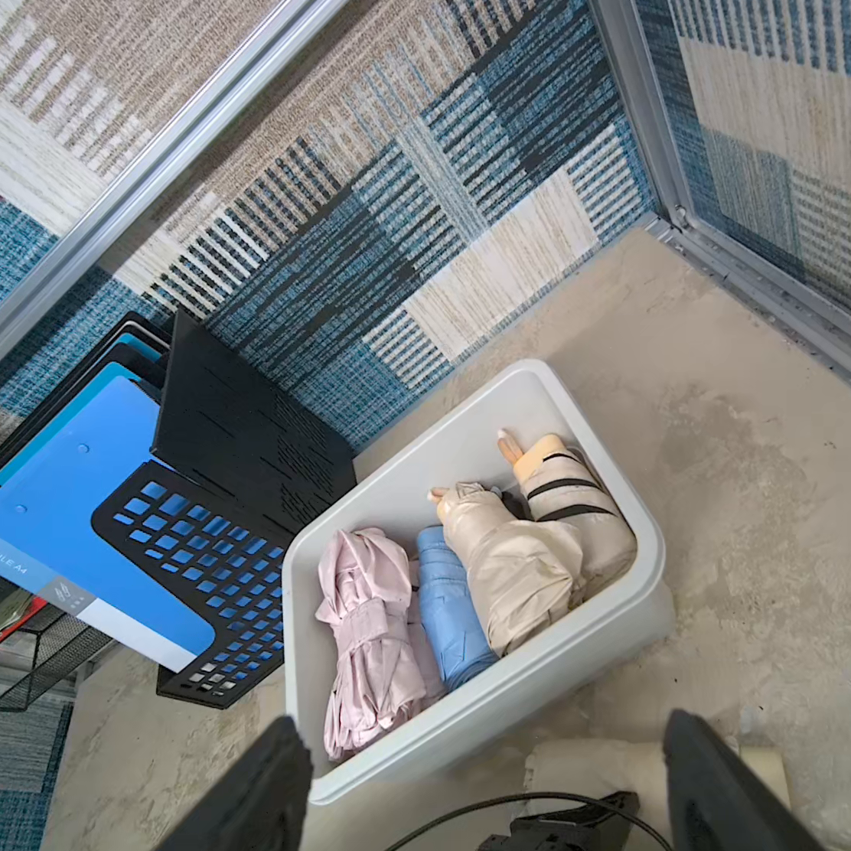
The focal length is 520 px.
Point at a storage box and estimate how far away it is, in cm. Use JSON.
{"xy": [526, 403], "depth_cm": 45.3}
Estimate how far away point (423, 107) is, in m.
0.557
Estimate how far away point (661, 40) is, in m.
0.513
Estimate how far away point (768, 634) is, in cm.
37.5
